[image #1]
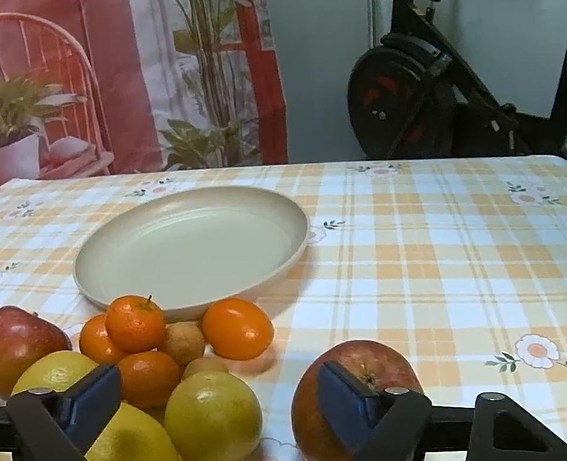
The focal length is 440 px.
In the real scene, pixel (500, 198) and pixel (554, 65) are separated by 1040 mm, point to point.
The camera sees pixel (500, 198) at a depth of 419 mm.
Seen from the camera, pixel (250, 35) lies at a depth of 1021 mm.
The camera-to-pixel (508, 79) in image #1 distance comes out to 1265 mm.
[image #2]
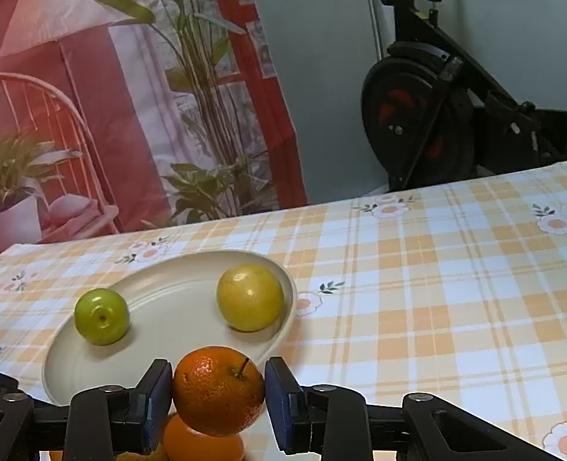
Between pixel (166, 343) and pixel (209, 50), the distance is 782 mm.
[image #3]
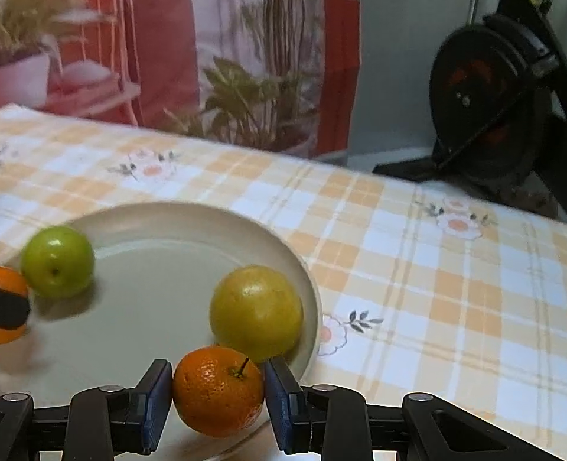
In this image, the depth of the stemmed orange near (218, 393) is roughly 128 mm.
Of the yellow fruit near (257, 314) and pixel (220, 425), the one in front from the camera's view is pixel (220, 425).
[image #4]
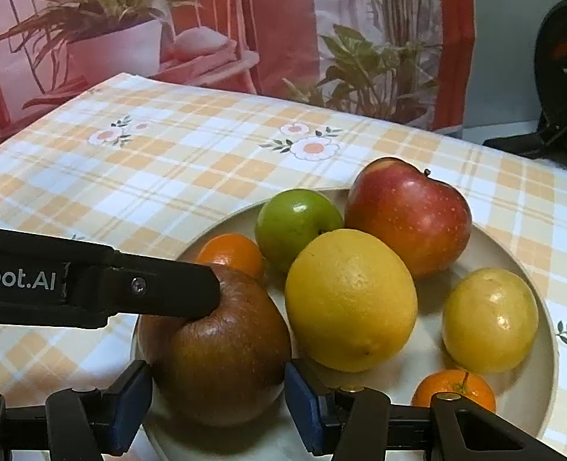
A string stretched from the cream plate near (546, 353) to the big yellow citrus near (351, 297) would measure 97 mm.
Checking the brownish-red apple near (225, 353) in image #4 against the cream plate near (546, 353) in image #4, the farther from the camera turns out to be the cream plate.
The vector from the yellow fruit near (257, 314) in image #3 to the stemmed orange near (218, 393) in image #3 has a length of 73 mm.
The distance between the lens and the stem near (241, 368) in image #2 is 136 mm.
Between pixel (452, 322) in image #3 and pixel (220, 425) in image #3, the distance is 175 mm.
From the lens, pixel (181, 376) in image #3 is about 133 mm away.
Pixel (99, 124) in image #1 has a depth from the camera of 819 mm.
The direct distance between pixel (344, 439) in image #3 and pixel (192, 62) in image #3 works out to 771 mm.
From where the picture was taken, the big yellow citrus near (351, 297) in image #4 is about 168 mm away.
